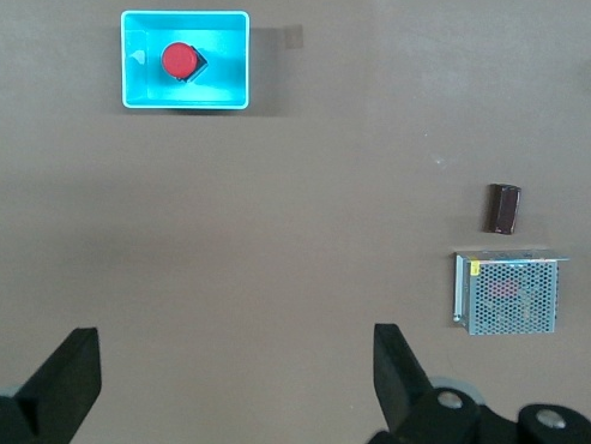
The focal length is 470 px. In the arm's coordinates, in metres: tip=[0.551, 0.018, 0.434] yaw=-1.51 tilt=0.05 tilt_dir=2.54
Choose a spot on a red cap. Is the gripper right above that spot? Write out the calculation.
Red cap: at (181, 59)
Going straight down, the gripper lands at: (272, 165)
Error right in the picture ≈ -0.095 m
Error up in the picture ≈ 0.130 m
Picture right, in the arm's axes = (cos(yaw), sin(yaw)) = (cos(-1.51), sin(-1.51)) = (0.061, -0.998)
Picture up, in the arm's axes = (-sin(yaw), cos(yaw)) = (0.998, 0.061)
Move = error right × picture right + error up × picture up = -0.095 × (0.061, -0.998) + 0.130 × (0.998, 0.061) = (0.124, 0.103) m
Target = tip + move = (0.551, 0.018) + (0.124, 0.103) = (0.675, 0.121) m
Length of the move = √(0.124² + 0.103²) = 0.161 m
Lined up (within 0.02 m)? 0.161 ≥ 0.02, so no
